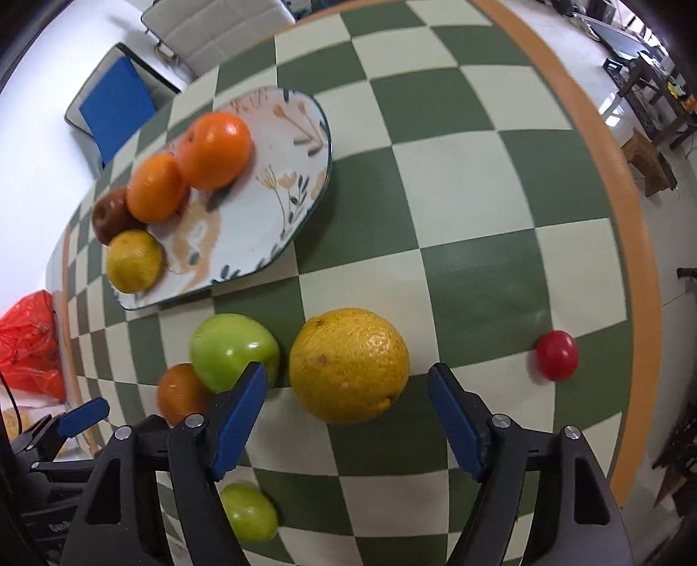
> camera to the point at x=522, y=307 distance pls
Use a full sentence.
The point at x=522, y=307 lies at roughly 14.0 centimetres from the camera.
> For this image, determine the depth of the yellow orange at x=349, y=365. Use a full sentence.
The distance between the lens and the yellow orange at x=349, y=365 is 10.9 centimetres.
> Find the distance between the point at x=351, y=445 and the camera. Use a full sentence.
In this image, the depth of the point at x=351, y=445 is roughly 16.6 centimetres.
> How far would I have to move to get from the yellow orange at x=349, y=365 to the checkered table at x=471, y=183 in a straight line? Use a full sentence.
Measured point to point, the yellow orange at x=349, y=365 and the checkered table at x=471, y=183 are 13.4 centimetres apart.
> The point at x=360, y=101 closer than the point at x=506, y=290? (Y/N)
N
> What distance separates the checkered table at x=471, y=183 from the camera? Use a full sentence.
The depth of the checkered table at x=471, y=183 is 14.8 centimetres.
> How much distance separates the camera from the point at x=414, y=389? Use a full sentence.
The point at x=414, y=389 lies at roughly 15.7 centimetres from the camera.
